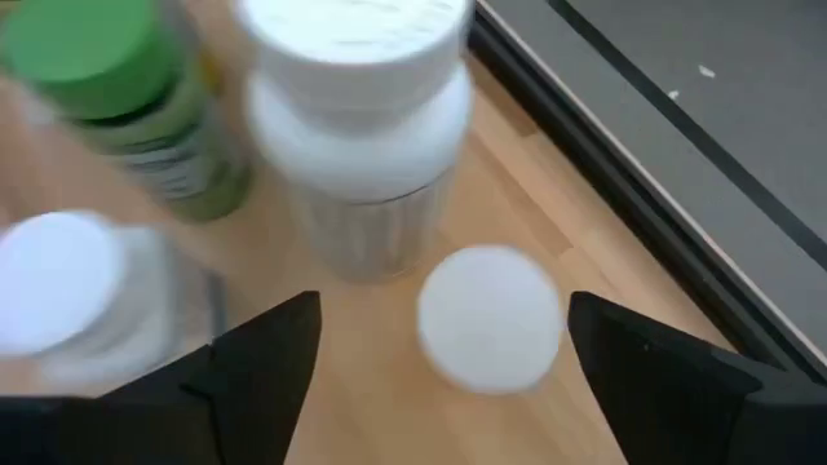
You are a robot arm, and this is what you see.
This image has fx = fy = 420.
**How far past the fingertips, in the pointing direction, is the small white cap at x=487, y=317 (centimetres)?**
1.5 cm

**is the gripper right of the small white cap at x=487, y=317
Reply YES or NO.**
NO

